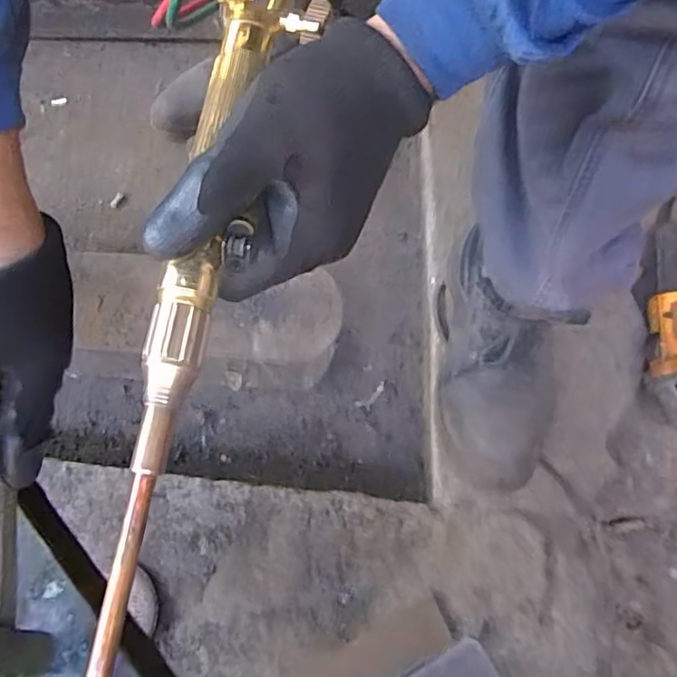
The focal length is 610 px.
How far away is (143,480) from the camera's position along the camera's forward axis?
232mm

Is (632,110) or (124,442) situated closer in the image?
(632,110)

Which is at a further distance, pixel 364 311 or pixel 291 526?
pixel 364 311

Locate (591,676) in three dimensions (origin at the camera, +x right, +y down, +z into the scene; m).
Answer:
(0.222, 0.304, 0.677)

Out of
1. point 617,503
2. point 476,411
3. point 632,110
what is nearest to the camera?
point 632,110

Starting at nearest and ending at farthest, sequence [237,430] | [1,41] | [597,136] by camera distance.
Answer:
[1,41]
[597,136]
[237,430]

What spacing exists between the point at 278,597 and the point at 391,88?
543mm

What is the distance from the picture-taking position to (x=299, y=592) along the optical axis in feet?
2.158

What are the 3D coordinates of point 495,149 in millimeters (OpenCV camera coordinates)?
(135, -171, 557)

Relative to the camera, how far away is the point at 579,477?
73.9 centimetres

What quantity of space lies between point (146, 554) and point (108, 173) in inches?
23.20

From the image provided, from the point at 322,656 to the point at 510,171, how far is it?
0.486 metres

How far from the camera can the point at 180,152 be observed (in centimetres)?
93.7

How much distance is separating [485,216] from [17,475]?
0.449 metres

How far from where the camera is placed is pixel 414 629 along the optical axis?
662mm

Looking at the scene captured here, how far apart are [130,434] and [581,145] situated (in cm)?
63.5

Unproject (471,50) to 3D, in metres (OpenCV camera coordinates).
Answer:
(0.056, -0.125, 0.261)

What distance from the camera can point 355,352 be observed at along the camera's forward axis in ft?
2.872

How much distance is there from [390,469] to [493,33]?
25.32 inches

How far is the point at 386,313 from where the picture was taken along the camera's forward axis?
2.931 ft

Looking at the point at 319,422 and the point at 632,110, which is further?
the point at 319,422

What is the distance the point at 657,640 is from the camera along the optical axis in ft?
2.300

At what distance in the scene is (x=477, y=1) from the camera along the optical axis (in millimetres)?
242
